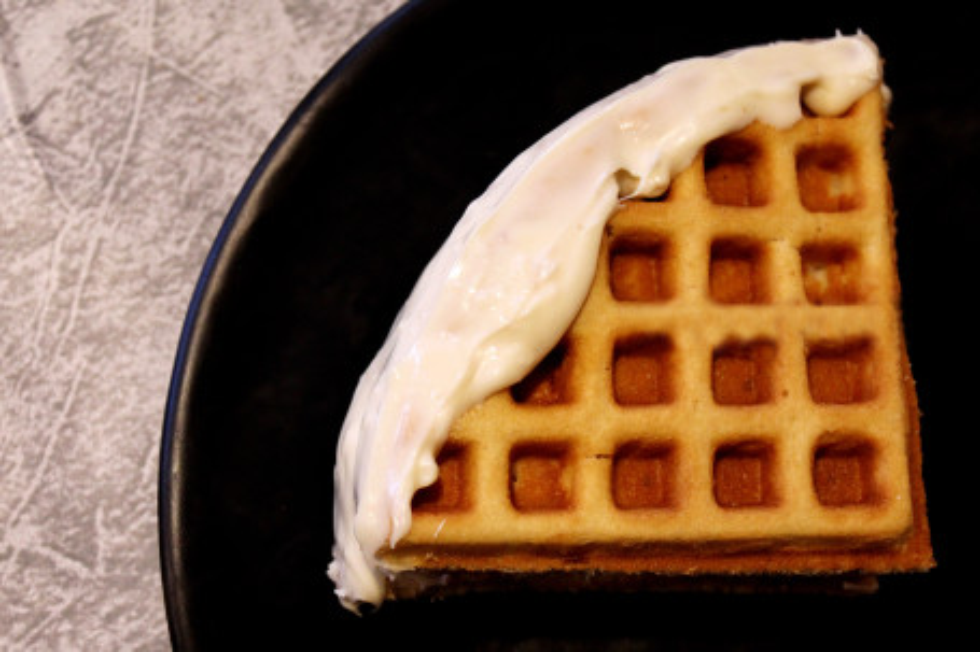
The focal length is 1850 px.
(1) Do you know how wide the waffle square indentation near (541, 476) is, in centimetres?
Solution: Around 1.2 centimetres across.
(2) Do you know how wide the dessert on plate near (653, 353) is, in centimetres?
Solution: Around 9.4 centimetres across.
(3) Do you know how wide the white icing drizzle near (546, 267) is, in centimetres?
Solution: Around 2.6 centimetres across.
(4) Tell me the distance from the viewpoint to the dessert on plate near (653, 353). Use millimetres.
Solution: It's roughly 324 millimetres from the lens.
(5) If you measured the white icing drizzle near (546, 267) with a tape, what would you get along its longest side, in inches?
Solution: Around 5.0 inches long.
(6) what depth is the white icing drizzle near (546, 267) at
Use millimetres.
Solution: The camera is 312 millimetres from the white icing drizzle near (546, 267).
